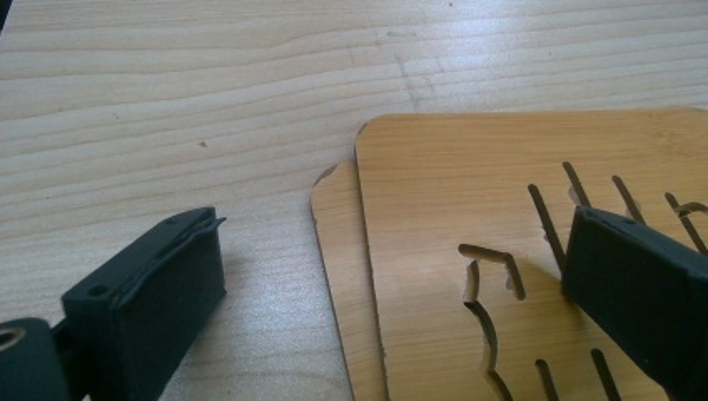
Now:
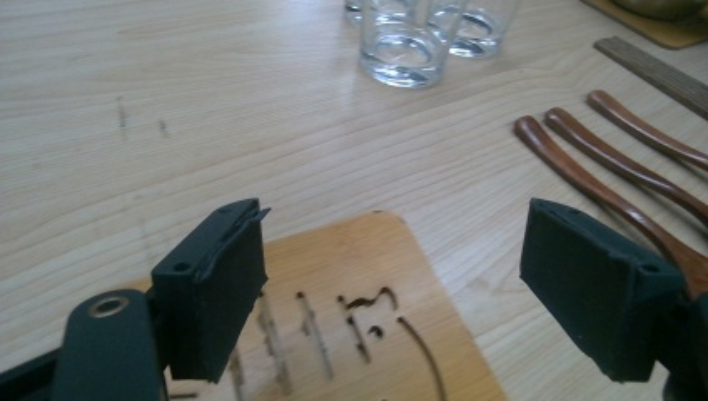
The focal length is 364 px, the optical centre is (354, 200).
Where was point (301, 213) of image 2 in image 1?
[584, 94]
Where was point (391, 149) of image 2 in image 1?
[688, 48]
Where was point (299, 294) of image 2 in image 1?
[614, 178]
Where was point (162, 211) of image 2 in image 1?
[422, 54]
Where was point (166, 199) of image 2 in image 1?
[424, 43]
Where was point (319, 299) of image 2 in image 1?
[642, 190]
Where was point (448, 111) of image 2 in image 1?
out of view
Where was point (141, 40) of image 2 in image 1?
out of view
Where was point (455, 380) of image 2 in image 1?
out of view
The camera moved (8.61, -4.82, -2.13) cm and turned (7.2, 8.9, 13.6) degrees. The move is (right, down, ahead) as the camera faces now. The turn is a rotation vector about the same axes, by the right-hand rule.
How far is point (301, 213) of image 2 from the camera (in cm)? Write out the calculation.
Match in image 1: (584, 94)
Lens distortion: small
With the camera's turn undone = (584, 94) rotated by (-7.2, -8.9, -13.6) degrees = (484, 109)
Parallax in x = 484 - 301 = 183 px
Pixels from centre = 484 - 354 = 130 px
Depth = (focal length * move right - pixels from centre * move ahead) / parallax = (364 * 8.61 - 130 * (-2.13)) / 183 = (3134.04 - (-276.9)) / 183 = 3410.94 / 183 = 18.6 cm
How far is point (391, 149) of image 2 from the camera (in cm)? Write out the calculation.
Match in image 1: (688, 48)
Lens distortion: small
With the camera's turn undone = (688, 48) rotated by (-7.2, -8.9, -13.6) degrees = (552, 56)
Parallax in x = 552 - 391 = 161 px
Pixels from centre = 552 - 354 = 198 px
Depth = (focal length * move right - pixels from centre * move ahead) / parallax = (364 * 8.61 - 198 * (-2.13)) / 161 = (3134.04 - (-421.74)) / 161 = 3555.78 / 161 = 22.1 cm
